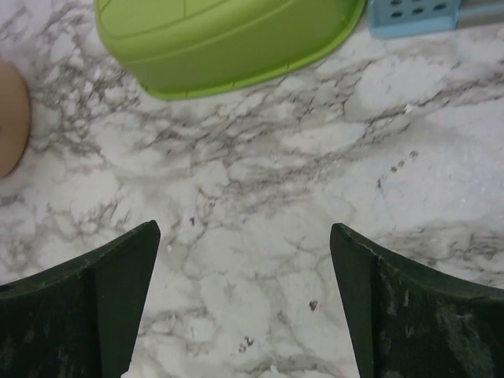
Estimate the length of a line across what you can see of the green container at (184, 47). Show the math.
True size ≈ 21.3 cm
Edges: (108, 49), (333, 49)
Size in pixels = 333 - 108 = 225 px
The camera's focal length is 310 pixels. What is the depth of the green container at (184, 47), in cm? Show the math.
Depth = focal length * true size / size in pixels = 310 * 21.3 / 225 = 29.3 cm
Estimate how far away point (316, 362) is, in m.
0.28
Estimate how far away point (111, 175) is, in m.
0.40
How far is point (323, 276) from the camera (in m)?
0.28
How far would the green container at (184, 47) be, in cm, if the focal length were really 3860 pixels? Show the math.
Depth = focal length * true size / size in pixels = 3860 * 21.3 / 225 = 365.4 cm
